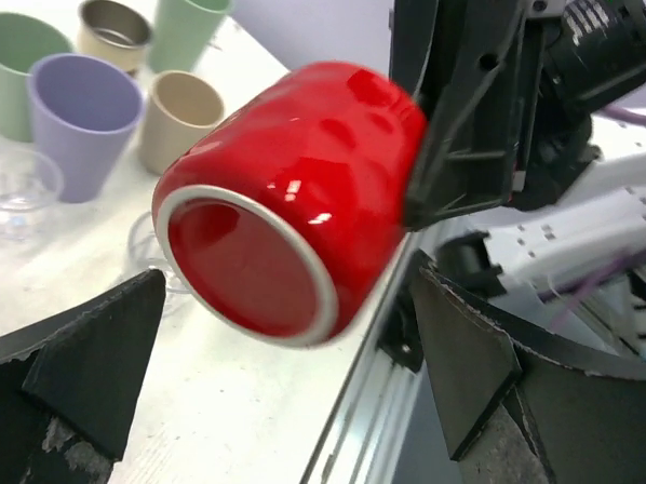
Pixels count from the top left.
Q1. If something struck the green cup at (10, 41) on its right as seen in the photo, would the green cup at (10, 41) move toward the edge or the middle of the frame?
A1. The edge.

Q2. To guide a person at the camera from the red mug at (278, 213) to the green cup at (10, 41), do I say go right or left?
A2. Left.

Q3. Sweeping a sheet leftward across the whole view, which ends up covered last: the lavender cup at (86, 105) or the red mug at (278, 213)?
A3. The lavender cup.

Q4. To grab the lavender cup at (86, 105), should the gripper move toward the left or right side of the image?
A4. Left.

